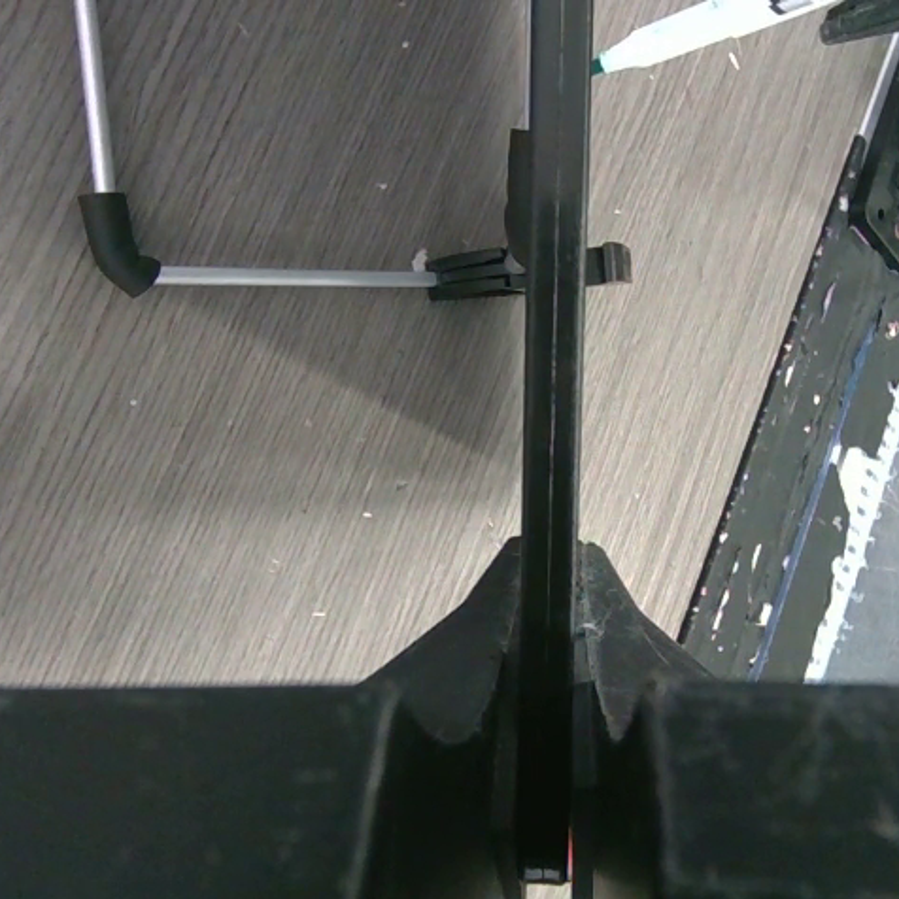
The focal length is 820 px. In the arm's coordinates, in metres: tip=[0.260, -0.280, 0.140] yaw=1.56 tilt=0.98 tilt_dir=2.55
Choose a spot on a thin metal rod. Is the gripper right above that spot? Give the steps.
Thin metal rod: pixel (91, 61)
Going straight down, the gripper lands at: (287, 483)
Gap right in the image: about -0.048 m
Gap up in the image: about 0.110 m
Image right, in the arm's axes = (cos(yaw), sin(yaw)) = (cos(1.56), sin(1.56)) = (0.011, 1.000)
Image up, in the arm's axes = (-sin(yaw), cos(yaw)) = (-1.000, 0.011)
Move = gap right * image right + gap up * image up = -0.048 * (0.011, 1.000) + 0.110 * (-1.000, 0.011) = (-0.111, -0.047) m
New position = tip + move = (0.260, -0.280) + (-0.111, -0.047) = (0.149, -0.327) m
Length of the move = sqrt((-0.111)^2 + (-0.047)^2) = 0.121 m
Lined up (within 0.02 m)? 0.121 >= 0.02, so no
